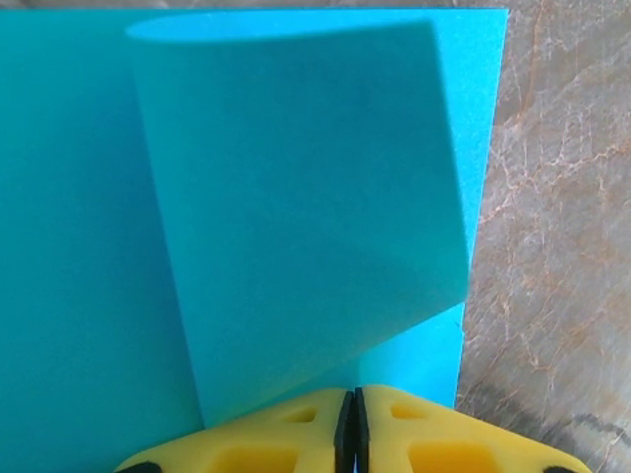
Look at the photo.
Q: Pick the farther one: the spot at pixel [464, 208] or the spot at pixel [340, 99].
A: the spot at pixel [464, 208]
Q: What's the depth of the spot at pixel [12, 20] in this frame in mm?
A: about 47 millimetres
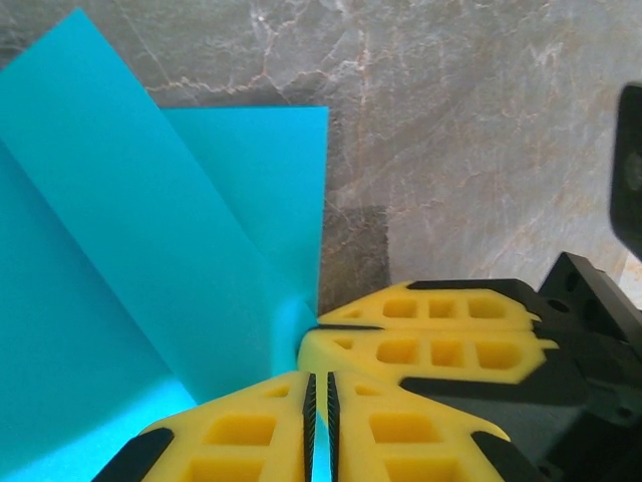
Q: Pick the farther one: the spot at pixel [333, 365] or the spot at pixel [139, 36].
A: the spot at pixel [333, 365]
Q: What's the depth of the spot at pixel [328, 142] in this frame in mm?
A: about 108 millimetres
